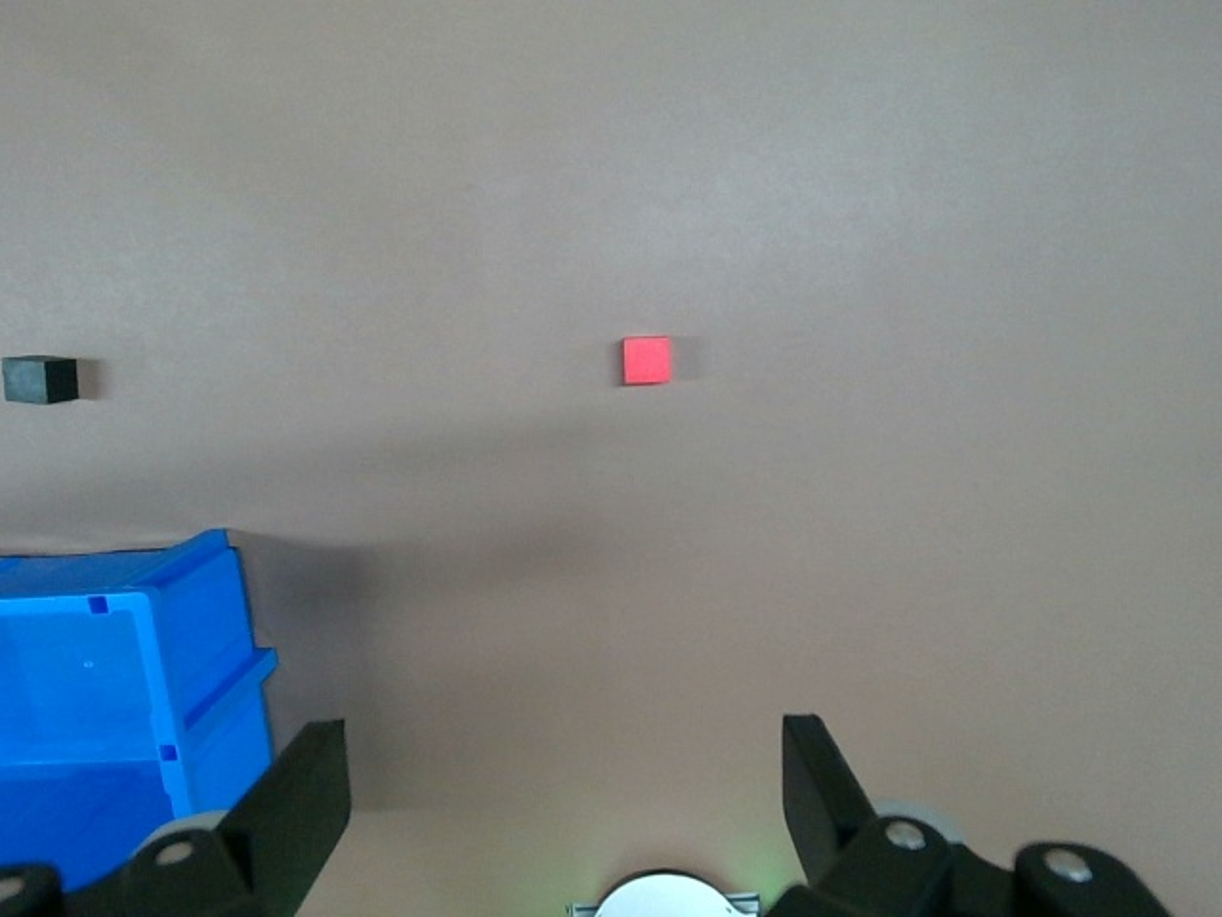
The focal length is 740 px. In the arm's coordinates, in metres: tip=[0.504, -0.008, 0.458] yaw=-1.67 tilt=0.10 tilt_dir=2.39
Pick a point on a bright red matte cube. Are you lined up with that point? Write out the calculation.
Bright red matte cube: at (646, 354)
Spot straight below the gripper: (630, 425)
Error right in the picture: about 0.013 m
Error up in the picture: about 0.060 m
Picture right, in the arm's axes = (cos(yaw), sin(yaw)) = (cos(-1.67), sin(-1.67)) = (-0.099, -0.995)
Picture up, in the arm's axes = (-sin(yaw), cos(yaw)) = (0.995, -0.099)
Move = error right * picture right + error up * picture up = 0.013 * (-0.099, -0.995) + 0.060 * (0.995, -0.099) = (0.058, -0.019) m
Target = tip + move = (0.504, -0.008) + (0.058, -0.019) = (0.562, -0.027) m
Length of the move = sqrt(0.058^2 + (-0.019)^2) = 0.061 m
Lined up (within 0.02 m)? 0.061 >= 0.02, so no
